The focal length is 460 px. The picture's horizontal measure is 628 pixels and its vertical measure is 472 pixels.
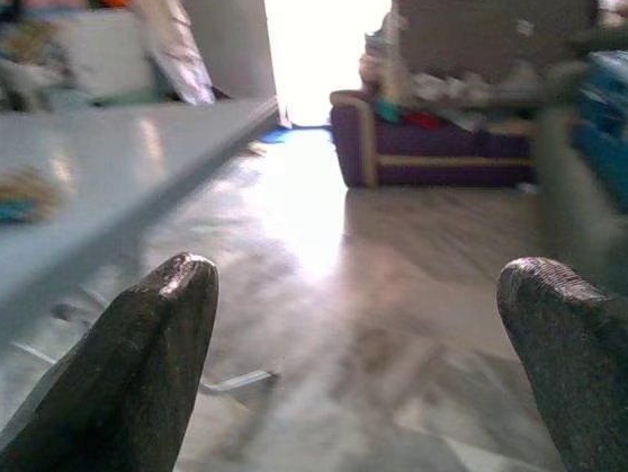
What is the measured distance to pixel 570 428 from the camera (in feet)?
0.250

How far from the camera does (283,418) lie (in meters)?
1.102

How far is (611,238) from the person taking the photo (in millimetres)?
920

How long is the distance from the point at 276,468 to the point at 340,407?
21.4cm

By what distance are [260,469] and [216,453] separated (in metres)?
0.116

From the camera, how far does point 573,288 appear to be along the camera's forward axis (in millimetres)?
81

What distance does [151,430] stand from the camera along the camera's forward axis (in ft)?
0.219

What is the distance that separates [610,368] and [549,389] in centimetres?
2.0

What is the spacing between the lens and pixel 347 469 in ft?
3.167

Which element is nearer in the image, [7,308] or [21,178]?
[7,308]

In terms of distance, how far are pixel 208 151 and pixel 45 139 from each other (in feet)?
1.231

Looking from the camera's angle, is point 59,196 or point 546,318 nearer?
point 546,318

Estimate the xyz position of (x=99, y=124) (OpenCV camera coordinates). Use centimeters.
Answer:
(-41.1, -21.3, 88.2)

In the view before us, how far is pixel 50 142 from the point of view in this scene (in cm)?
78.4

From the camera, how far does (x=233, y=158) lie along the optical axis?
69.3cm

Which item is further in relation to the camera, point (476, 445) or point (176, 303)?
point (476, 445)

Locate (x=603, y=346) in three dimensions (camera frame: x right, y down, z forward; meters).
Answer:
(0.043, 0.016, 0.067)
